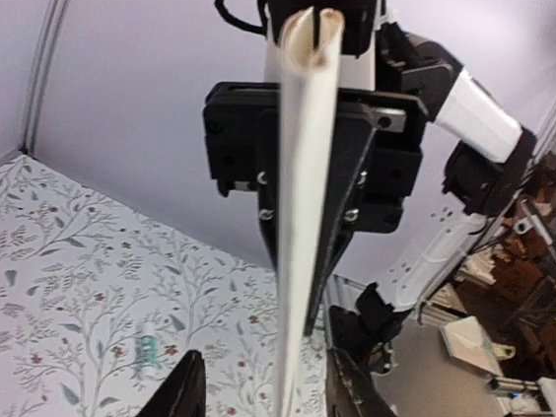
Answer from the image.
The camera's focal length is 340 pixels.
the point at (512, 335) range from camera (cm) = 258.9
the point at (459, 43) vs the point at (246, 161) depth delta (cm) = 34.7
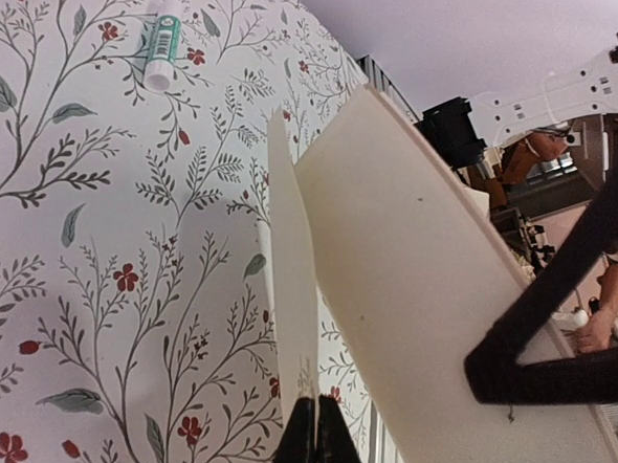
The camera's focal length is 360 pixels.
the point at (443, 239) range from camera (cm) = 9.9
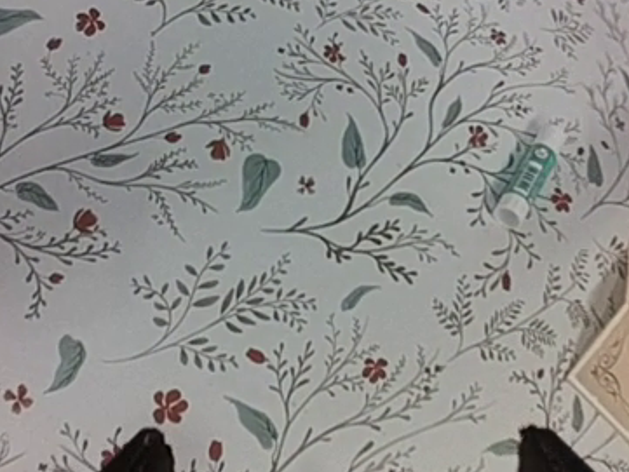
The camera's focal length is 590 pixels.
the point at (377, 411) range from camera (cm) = 29.4
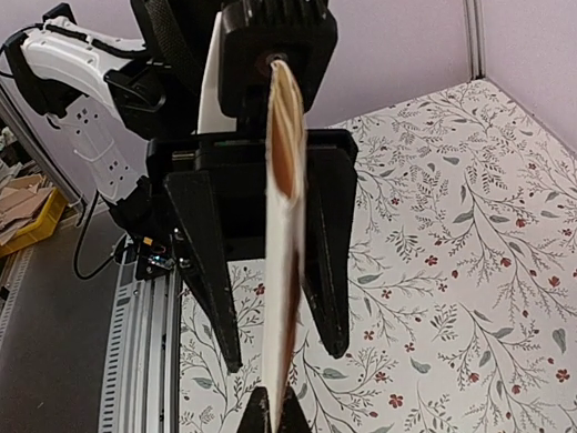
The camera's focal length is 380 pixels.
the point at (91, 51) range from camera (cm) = 29.3
